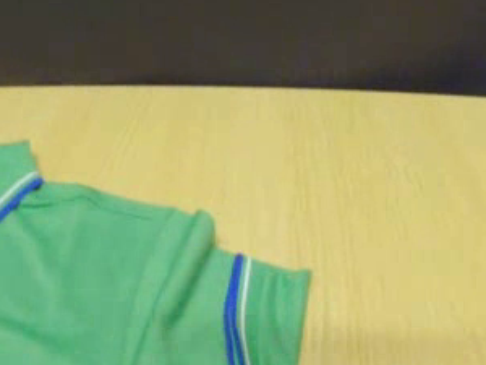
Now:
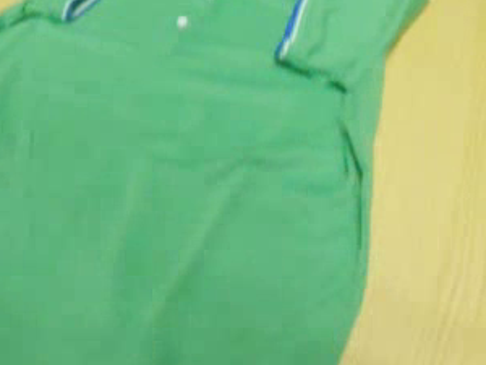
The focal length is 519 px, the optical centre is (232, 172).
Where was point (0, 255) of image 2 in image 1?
out of view
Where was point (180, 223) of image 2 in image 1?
out of view
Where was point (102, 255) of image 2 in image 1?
out of view
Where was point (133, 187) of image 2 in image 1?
out of view
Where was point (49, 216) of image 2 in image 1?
out of view
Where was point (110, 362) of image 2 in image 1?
out of view
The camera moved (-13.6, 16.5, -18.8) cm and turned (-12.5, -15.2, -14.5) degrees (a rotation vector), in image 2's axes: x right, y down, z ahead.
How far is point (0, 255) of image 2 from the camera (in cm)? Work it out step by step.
Match in image 1: out of view, so can't triangulate
Depth ≈ 26.4 cm
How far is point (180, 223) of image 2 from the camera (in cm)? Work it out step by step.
Match in image 1: out of view, so can't triangulate
Depth ≈ 28.1 cm
